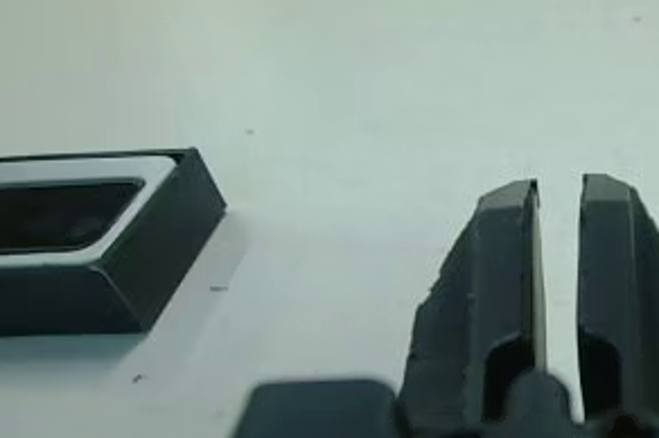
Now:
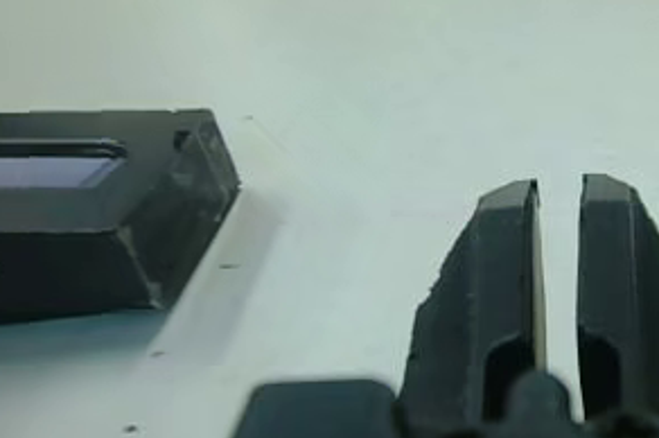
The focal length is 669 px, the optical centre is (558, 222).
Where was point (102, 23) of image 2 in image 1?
[100, 22]
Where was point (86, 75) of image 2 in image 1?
[81, 75]
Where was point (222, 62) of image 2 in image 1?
[221, 71]
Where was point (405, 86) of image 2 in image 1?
[406, 110]
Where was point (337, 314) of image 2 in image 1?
[326, 346]
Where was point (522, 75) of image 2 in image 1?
[526, 106]
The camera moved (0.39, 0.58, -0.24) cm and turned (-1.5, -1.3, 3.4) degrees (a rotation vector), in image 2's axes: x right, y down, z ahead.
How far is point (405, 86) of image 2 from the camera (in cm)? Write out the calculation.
Match in image 1: (406, 110)
Lens distortion: small
Corrected for the turn = (406, 110) rotated by (1.5, 1.3, -3.4) degrees = (414, 101)
Disparity in y = 101 − 86 = 15 px
Pixels from centre = 101 − 222 = -121 px
Depth = (focal length × move down − pixels from centre × move ahead) / disparity = (669 × 0.58 − (-121) × (-0.24)) / 15 = (388.02 − 29.04) / 15 = 358.98 / 15 = 23.9 cm
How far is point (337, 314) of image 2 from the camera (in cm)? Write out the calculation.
Match in image 1: (326, 346)
Lens distortion: small
Corrected for the turn = (326, 346) rotated by (1.5, 1.3, -3.4) degrees = (351, 340)
Disparity in y = 340 − 314 = 26 px
Pixels from centre = 340 − 222 = 118 px
Depth = (focal length × move down − pixels from centre × move ahead) / disparity = (669 × 0.58 − 118 × (-0.24)) / 26 = (388.02 − (-28.32)) / 26 = 416.34 / 26 = 16.0 cm
